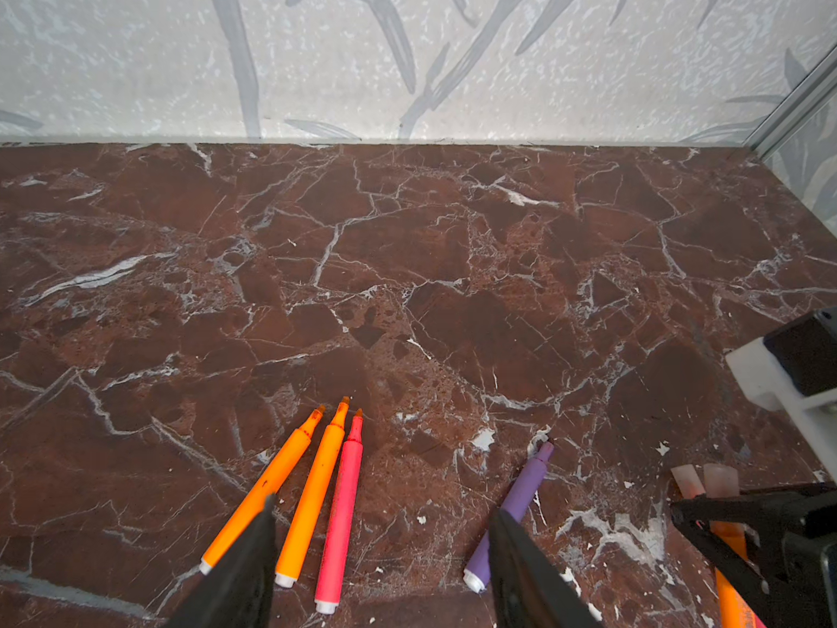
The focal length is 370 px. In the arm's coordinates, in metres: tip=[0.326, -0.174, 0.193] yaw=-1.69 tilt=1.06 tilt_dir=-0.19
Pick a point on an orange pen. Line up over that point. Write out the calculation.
Orange pen: pixel (278, 469)
Spot straight below the gripper: (348, 567)
Offset right in the image ≈ -0.051 m
Offset up in the image ≈ 0.055 m
Image right, in the arm's axes = (cos(yaw), sin(yaw)) = (cos(-1.69), sin(-1.69)) = (-0.119, -0.993)
Image up, in the arm's axes = (-sin(yaw), cos(yaw)) = (0.993, -0.119)
Move = offset right · image right + offset up · image up = -0.051 · (-0.119, -0.993) + 0.055 · (0.993, -0.119) = (0.061, 0.044) m
Goal = tip + move = (0.326, -0.174) + (0.061, 0.044) = (0.387, -0.130) m
Distance to move = √(0.061² + 0.044²) = 0.075 m
Lined up already (within 0.02 m)? 0.075 ≥ 0.02, so no
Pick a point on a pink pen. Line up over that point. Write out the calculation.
Pink pen: pixel (332, 568)
Spot straight below the gripper: (348, 567)
Offset right in the image ≈ -0.010 m
Offset up in the image ≈ -0.001 m
Image right, in the arm's axes = (cos(yaw), sin(yaw)) = (cos(-1.69), sin(-1.69)) = (-0.119, -0.993)
Image up, in the arm's axes = (-sin(yaw), cos(yaw)) = (0.993, -0.119)
Move = offset right · image right + offset up · image up = -0.010 · (-0.119, -0.993) + (-0.001) · (0.993, -0.119) = (0.000, 0.010) m
Goal = tip + move = (0.326, -0.174) + (0.000, 0.010) = (0.326, -0.164) m
Distance to move = √(0.000² + 0.010²) = 0.010 m
Lined up already (within 0.02 m)? 0.010 < 0.02, so yes
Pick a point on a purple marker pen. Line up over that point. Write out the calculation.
Purple marker pen: pixel (524, 489)
Spot straight below the gripper: (348, 567)
Offset right in the image ≈ 0.129 m
Offset up in the image ≈ 0.045 m
Image right, in the arm's axes = (cos(yaw), sin(yaw)) = (cos(-1.69), sin(-1.69)) = (-0.119, -0.993)
Image up, in the arm's axes = (-sin(yaw), cos(yaw)) = (0.993, -0.119)
Move = offset right · image right + offset up · image up = 0.129 · (-0.119, -0.993) + 0.045 · (0.993, -0.119) = (0.029, -0.133) m
Goal = tip + move = (0.326, -0.174) + (0.029, -0.133) = (0.355, -0.307) m
Distance to move = √(0.029² + (-0.133)²) = 0.136 m
Lined up already (within 0.02 m)? 0.136 ≥ 0.02, so no
